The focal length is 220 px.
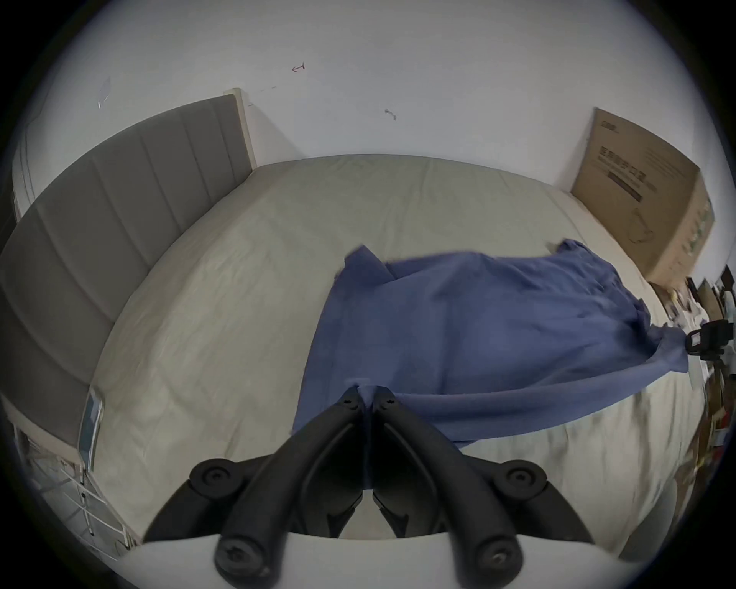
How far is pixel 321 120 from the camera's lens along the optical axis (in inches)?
25.21

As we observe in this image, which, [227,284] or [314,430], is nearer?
[314,430]

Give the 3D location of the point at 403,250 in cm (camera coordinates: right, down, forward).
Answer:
(5.4, -7.0, 33.0)

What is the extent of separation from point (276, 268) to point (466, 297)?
0.884 ft

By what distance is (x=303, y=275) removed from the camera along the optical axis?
300 mm

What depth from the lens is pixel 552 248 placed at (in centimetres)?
34.8

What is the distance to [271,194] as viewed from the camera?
50.6cm

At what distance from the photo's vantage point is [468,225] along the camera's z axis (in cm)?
38.1

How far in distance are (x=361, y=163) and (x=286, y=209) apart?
1.177ft

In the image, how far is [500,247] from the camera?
0.341m

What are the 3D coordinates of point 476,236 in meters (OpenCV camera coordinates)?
(0.197, -0.107, 0.358)

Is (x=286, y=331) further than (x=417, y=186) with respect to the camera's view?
No

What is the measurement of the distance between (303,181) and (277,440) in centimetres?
61.6

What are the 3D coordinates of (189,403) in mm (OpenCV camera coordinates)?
(-208, 126, 176)

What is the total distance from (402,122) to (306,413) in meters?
0.895

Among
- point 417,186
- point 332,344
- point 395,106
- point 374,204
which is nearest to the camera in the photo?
point 332,344

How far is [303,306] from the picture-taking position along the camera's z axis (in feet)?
0.869

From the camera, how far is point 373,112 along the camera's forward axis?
24.11 inches

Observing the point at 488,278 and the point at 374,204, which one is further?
the point at 374,204

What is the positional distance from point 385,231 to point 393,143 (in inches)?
22.87

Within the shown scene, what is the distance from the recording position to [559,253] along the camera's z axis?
33.0cm

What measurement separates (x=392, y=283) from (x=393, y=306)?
0.122 ft

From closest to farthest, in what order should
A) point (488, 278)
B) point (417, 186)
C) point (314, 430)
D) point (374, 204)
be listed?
point (314, 430)
point (488, 278)
point (374, 204)
point (417, 186)
